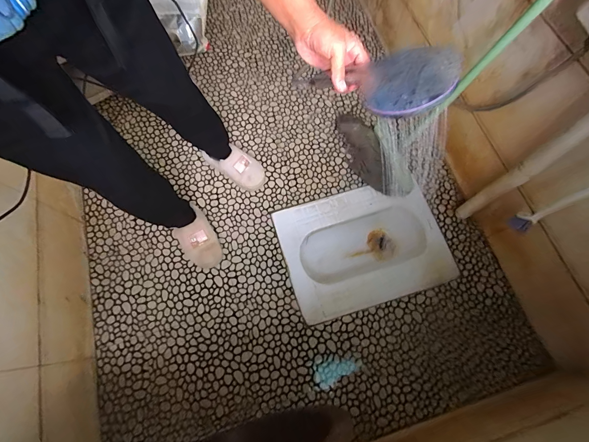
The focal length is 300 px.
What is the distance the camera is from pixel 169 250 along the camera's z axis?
3.394 feet

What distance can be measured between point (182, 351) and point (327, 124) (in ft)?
3.255

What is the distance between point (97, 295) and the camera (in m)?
0.974

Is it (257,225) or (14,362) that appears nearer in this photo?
(14,362)

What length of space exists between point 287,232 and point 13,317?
2.473 feet

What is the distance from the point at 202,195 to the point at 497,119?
1.002m

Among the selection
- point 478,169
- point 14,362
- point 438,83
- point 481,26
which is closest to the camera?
point 438,83

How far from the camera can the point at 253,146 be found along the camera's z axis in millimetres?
1179

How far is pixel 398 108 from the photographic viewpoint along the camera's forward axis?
1.099ft

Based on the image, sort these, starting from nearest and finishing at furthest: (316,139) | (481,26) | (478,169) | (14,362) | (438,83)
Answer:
(438,83) < (14,362) < (481,26) < (478,169) < (316,139)

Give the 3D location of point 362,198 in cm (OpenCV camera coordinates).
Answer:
(25.9, -8.5, 112.0)

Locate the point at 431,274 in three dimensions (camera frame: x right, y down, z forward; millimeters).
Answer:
(480, 187, 1034)

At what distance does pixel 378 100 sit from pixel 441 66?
0.075m

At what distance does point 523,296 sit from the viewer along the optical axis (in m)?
0.981

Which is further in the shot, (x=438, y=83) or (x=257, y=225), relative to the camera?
(x=257, y=225)

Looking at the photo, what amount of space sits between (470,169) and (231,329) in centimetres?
97.7

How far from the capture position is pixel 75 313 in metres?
0.884

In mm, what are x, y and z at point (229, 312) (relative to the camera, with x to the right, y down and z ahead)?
(-214, 300, 971)

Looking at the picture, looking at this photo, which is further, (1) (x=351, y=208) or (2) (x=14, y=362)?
(1) (x=351, y=208)

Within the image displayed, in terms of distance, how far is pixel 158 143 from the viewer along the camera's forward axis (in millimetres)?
1173

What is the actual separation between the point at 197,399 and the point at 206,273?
373 mm

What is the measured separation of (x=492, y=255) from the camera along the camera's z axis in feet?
3.421

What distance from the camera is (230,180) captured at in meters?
1.131
